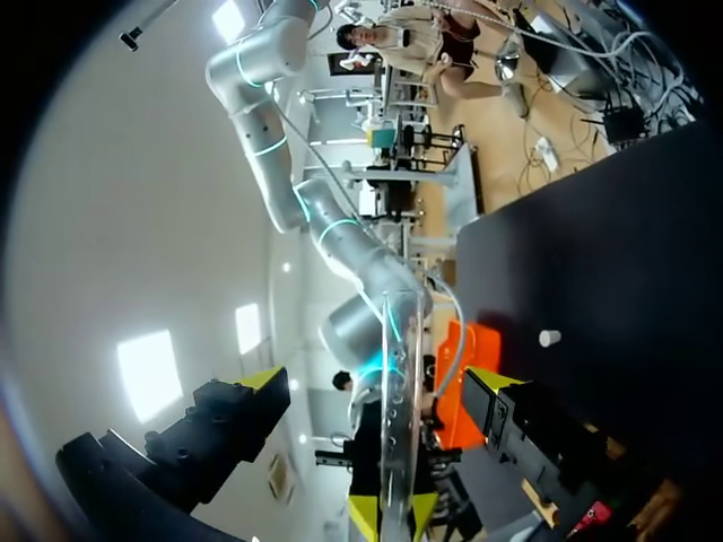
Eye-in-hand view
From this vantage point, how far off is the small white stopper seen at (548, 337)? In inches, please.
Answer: 9.7
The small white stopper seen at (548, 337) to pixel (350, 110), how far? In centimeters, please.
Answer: 658.5
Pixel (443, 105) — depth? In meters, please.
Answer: 2.508
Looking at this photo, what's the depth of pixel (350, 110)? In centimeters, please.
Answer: 497.9
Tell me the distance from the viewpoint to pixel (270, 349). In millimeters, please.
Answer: 3672
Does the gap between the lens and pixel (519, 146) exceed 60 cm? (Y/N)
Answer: Y
